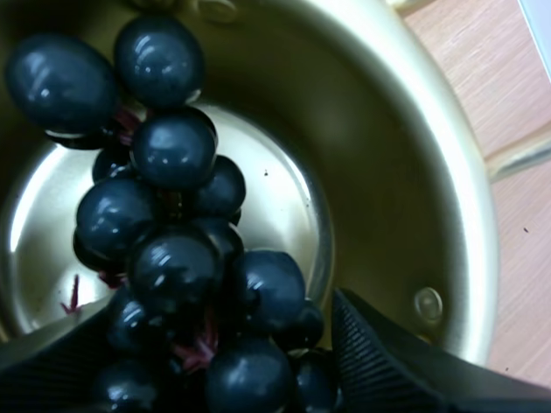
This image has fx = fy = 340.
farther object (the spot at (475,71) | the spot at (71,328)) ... spot at (475,71)
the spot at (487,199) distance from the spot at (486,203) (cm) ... 0.1
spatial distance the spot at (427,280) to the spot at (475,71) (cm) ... 12.5
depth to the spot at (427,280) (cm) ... 9.9
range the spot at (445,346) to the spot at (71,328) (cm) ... 9.7
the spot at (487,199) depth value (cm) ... 8.2
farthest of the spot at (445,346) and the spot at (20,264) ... spot at (20,264)
